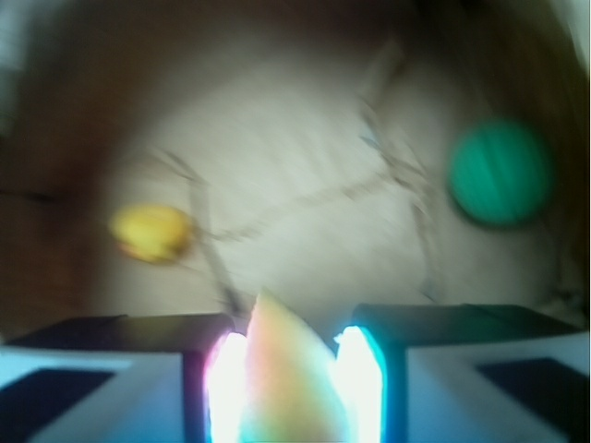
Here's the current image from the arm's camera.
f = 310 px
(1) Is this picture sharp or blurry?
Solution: Very blurry
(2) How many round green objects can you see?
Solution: There is one round green object.
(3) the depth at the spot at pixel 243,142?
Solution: Approximately 164 mm.
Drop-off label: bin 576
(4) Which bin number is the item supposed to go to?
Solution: Bin 576
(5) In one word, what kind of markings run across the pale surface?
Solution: Lines
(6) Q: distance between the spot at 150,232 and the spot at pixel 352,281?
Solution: Approximately 107 mm.
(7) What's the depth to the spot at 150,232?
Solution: Approximately 160 mm.
